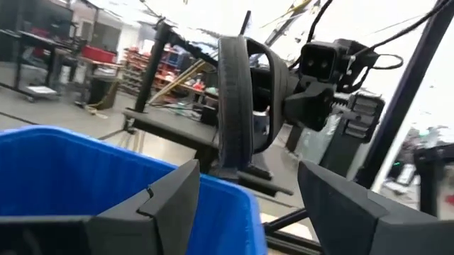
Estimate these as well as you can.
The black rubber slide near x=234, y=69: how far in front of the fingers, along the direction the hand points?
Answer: 8.0 cm
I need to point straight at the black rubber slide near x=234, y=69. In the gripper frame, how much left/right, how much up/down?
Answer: 0.6 cm to the left; 3.9 cm up
